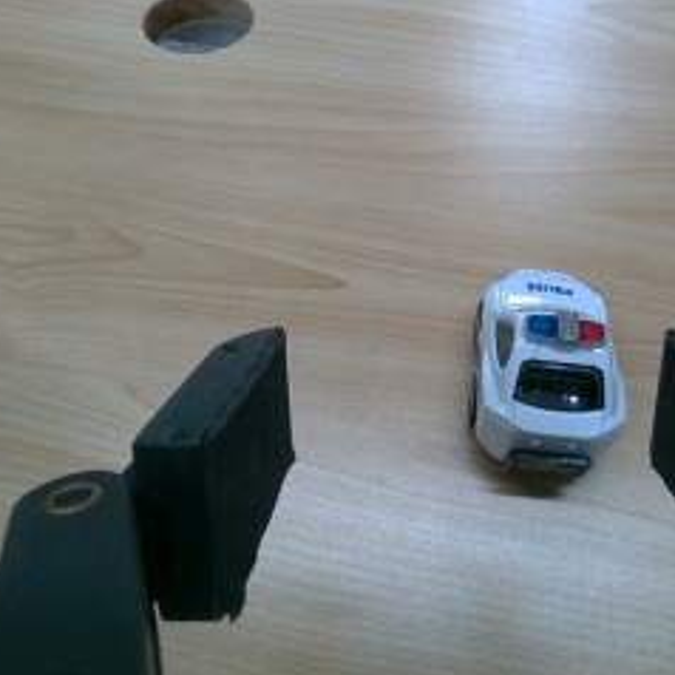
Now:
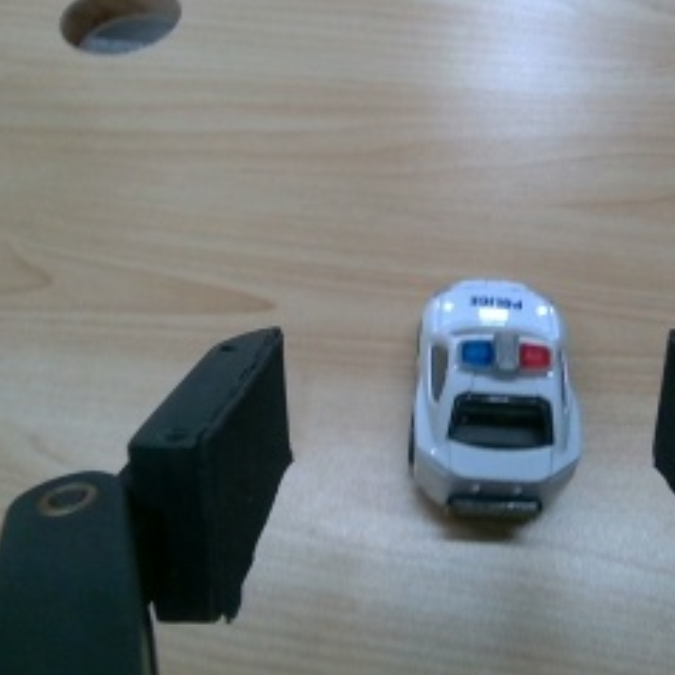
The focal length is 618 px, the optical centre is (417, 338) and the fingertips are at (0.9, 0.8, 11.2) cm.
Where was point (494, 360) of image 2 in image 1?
[557, 332]
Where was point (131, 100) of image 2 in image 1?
[210, 95]
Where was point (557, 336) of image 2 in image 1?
[604, 319]
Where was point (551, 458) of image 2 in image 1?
[602, 419]
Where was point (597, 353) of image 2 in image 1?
[631, 340]
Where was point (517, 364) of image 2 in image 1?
[577, 336]
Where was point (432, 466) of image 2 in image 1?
[499, 422]
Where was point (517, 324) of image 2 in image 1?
[570, 307]
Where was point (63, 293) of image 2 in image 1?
[153, 263]
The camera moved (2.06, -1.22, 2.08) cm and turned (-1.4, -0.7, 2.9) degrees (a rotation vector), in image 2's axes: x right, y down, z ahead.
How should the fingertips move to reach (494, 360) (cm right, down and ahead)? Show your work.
In image 1: (557, 332)
Lens distortion: small
Without the rotation = (557, 332) rotated by (1.4, 0.7, -2.9) degrees = (564, 310)
Parallax in x = 564 − 494 = 70 px
Pixels from centre = 564 − 417 = 147 px
Depth = (focal length × move right − pixels from centre × move ahead) ÷ parallax = (618 × 2.06 − 147 × 2.08) ÷ 70 = (1273.08 − 305.76) ÷ 70 = 967.32 ÷ 70 = 13.8 cm
Right of the camera = (x − centre x) × depth ÷ focal length = (494 − 417) × 13.8 ÷ 618 = 1.7 cm
Down from the camera = (y − centre y) × depth ÷ focal length = (360 − 338) × 13.8 ÷ 618 = 0.5 cm
Offset = (right, down, depth) − fingertips = (1.7, 0.5, 13.8) − (0.9, 0.8, 11.2) = (0.8, -0.3, 2.6) cm
If I closed now, would that point be between the fingertips? no
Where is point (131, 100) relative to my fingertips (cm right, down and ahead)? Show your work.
In image 1: (210, 95)
Lens distortion: small
Without the rotation = (210, 95) rotated by (1.4, 0.7, -2.9) degrees = (204, 89)
Parallax in x = 204 − 131 = 73 px
Pixels from centre = 204 − 417 = -213 px
Depth = (focal length × move right − pixels from centre × move ahead) ÷ parallax = (618 × 2.06 − (-213) × 2.08) ÷ 73 = (1273.08 − (-443.04)) ÷ 73 = 1716.12 ÷ 73 = 23.5 cm
Right of the camera = (x − centre x) × depth ÷ focal length = (131 − 417) × 23.5 ÷ 618 = -10.9 cm
Down from the camera = (y − centre y) × depth ÷ focal length = (100 − 338) × 23.5 ÷ 618 = -9.1 cm
Offset = (right, down, depth) − fingertips = (-10.9, -9.1, 23.5) − (0.9, 0.8, 11.2) = (-11.8, -9.9, 12.3) cm
If I closed now, would that point be between the fingertips? no
